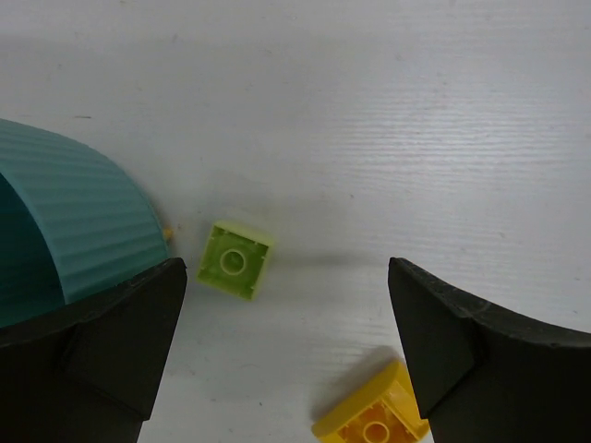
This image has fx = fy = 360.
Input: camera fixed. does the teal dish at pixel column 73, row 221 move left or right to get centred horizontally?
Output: right
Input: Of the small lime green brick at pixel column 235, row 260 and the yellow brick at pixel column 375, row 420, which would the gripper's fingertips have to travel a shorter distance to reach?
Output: the small lime green brick
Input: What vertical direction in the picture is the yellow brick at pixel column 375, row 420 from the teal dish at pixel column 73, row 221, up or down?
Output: down
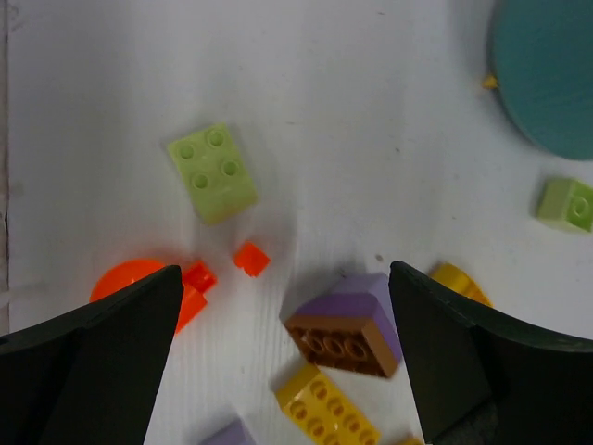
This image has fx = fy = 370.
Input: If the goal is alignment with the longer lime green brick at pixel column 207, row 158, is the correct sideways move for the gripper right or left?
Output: left
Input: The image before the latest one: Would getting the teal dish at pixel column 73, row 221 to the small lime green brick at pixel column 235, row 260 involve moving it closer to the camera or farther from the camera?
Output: farther
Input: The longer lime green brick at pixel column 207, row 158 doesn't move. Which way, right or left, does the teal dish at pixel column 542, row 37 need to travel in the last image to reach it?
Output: left
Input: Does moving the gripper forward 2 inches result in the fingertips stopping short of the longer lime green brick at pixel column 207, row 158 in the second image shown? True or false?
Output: true
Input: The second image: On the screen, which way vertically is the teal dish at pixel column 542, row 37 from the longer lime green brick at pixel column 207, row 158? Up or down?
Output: up
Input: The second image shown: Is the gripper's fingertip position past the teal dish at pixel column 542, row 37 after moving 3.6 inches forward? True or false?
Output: false
